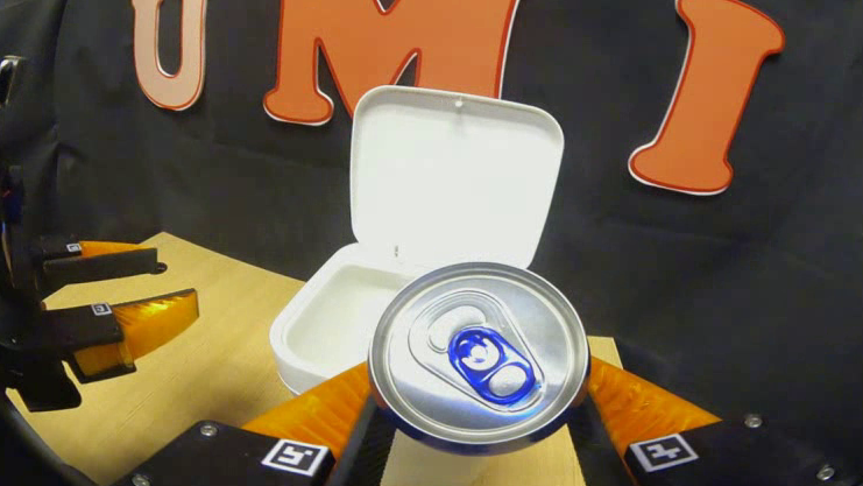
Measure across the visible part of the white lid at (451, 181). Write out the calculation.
Actual span ≈ 18.8 cm
Endpoints: (350, 167), (551, 196)
Span in pixels = √((551 - 350)² + (196 - 167)²) = 203 px
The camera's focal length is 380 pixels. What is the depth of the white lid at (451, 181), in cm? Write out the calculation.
Depth = focal length × actual span / span in pixels = 380 × 18.8 / 203 = 35.2 cm
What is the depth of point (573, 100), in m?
0.404
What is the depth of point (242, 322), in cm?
52.2
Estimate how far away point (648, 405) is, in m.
0.093
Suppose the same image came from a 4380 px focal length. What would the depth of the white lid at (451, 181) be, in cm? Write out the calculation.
Depth = focal length × actual span / span in pixels = 4380 × 18.8 / 203 = 405.6 cm
